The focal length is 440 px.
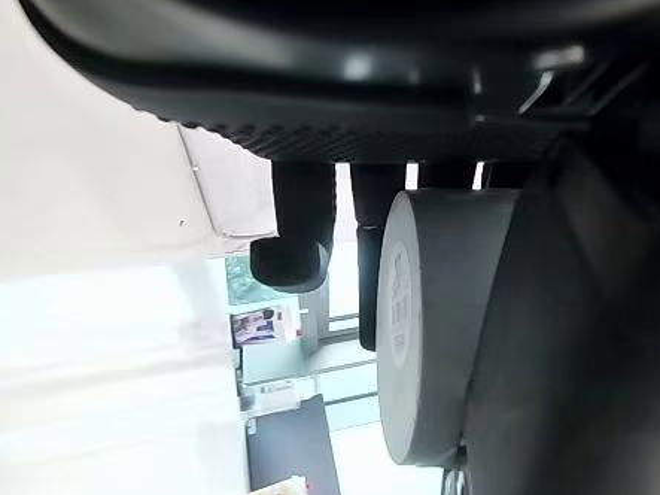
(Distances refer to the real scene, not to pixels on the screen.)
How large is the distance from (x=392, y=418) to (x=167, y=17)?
3.30 inches

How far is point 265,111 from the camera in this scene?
0.060m

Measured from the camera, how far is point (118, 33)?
2.02 inches

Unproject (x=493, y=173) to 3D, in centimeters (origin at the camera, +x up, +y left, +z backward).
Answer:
(1.9, -4.2, -11.0)

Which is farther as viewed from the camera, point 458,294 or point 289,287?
point 289,287

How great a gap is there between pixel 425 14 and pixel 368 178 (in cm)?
9.1

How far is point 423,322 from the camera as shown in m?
0.077

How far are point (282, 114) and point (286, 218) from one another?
73 mm

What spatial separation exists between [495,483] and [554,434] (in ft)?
0.056

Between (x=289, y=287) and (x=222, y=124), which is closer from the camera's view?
(x=222, y=124)

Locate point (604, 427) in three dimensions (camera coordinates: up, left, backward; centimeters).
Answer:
(-2.0, -3.0, -4.4)

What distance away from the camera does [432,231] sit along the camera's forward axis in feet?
0.277

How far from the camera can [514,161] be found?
9.7 cm

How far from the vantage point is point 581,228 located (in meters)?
0.044

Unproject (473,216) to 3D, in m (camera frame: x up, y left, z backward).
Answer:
(0.006, -0.029, -0.086)

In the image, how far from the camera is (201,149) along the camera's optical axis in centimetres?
69.8

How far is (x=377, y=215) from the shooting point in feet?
0.467

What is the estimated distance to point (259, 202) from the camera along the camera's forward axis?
81.0 cm

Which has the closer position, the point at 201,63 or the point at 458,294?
the point at 201,63

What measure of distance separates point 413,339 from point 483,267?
0.062 feet

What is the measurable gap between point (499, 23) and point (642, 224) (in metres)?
0.024

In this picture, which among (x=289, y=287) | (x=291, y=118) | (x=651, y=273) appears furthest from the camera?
(x=289, y=287)

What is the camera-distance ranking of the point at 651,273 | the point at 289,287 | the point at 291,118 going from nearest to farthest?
1. the point at 651,273
2. the point at 291,118
3. the point at 289,287
